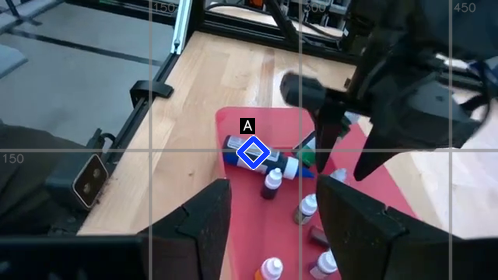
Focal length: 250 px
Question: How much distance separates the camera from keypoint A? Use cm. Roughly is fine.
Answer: About 30 centimeters

